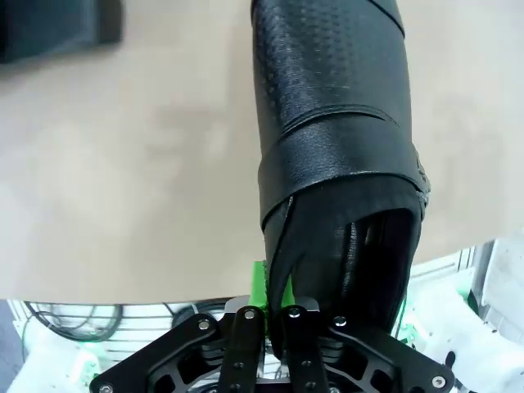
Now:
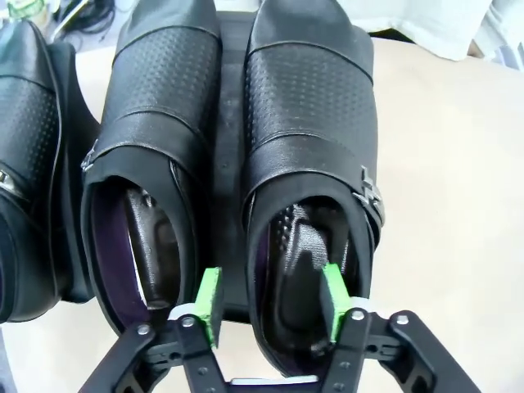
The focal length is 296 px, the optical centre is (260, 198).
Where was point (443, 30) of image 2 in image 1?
out of view
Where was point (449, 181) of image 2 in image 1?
out of view
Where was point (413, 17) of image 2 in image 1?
out of view
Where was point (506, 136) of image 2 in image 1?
out of view
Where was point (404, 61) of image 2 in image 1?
out of view
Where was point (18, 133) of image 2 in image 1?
out of view
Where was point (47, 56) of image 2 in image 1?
out of view
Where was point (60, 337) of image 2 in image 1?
out of view
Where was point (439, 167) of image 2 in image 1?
out of view
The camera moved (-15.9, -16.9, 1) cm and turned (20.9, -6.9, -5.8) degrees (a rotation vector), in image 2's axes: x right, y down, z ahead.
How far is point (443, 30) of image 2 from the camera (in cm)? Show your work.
Same point in image 1: out of view, so can't triangulate
Depth by eye ≈ 27.4 cm
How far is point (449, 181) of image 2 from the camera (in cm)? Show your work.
Same point in image 1: out of view, so can't triangulate
Depth by eye ≈ 30.7 cm
